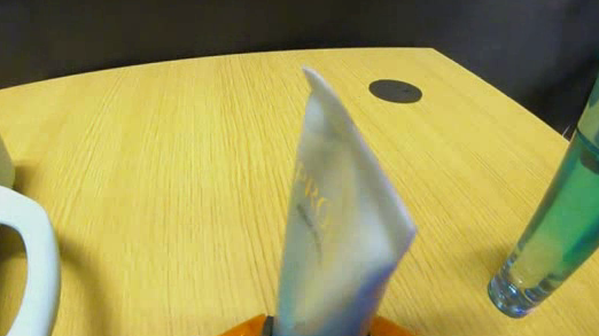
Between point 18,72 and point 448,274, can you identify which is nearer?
point 448,274

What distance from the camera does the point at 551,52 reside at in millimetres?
479

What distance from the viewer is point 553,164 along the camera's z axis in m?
0.264

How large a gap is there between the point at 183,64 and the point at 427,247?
34.1 cm

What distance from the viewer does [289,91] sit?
34.2 cm

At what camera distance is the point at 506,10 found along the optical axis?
1.419 ft

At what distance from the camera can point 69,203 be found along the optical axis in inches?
8.29

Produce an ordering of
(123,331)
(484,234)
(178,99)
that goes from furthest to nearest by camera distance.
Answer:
1. (178,99)
2. (484,234)
3. (123,331)

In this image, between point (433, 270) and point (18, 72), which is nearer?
point (433, 270)

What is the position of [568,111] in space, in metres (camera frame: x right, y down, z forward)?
(0.530, -0.126, 0.568)

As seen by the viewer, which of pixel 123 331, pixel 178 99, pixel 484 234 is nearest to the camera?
pixel 123 331

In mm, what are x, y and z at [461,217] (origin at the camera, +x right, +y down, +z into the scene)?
(104, 36, 215)

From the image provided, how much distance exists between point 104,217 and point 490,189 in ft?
0.865

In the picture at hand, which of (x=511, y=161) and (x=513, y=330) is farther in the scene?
(x=511, y=161)

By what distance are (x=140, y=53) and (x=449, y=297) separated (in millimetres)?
413

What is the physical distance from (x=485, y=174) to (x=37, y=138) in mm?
385

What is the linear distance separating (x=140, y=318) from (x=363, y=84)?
1.008 feet

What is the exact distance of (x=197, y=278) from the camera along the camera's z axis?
6.92 inches

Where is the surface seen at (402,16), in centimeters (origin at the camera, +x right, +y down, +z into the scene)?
(13.1, -22.4, 42.2)

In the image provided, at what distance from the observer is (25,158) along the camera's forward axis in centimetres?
24.7

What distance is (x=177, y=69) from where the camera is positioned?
15.01 inches

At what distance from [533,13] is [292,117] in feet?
1.469

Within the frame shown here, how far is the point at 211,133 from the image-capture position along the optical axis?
0.926 feet
